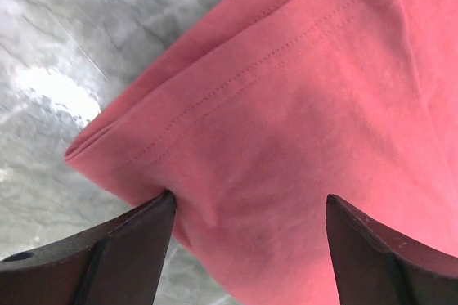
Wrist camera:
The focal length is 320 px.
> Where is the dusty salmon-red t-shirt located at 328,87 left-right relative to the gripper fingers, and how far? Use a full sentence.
Measured left/right from the fingertips, the dusty salmon-red t-shirt located at 328,87 sits 3.7 cm to the right.
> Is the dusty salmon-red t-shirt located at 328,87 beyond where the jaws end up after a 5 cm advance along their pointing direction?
No.
